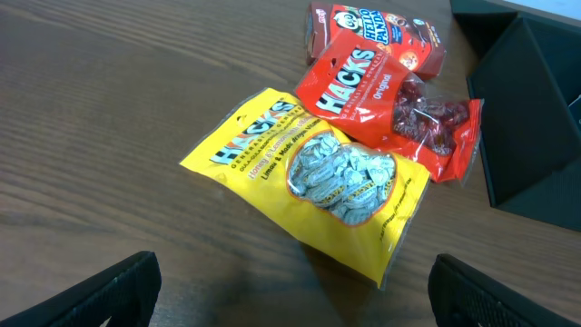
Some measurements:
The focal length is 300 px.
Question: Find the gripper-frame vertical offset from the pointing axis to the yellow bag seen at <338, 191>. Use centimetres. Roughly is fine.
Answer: 3 cm down.

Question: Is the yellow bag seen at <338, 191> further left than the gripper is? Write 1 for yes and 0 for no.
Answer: 0

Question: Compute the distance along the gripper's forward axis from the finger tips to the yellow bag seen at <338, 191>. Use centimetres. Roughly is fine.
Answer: 9 cm.

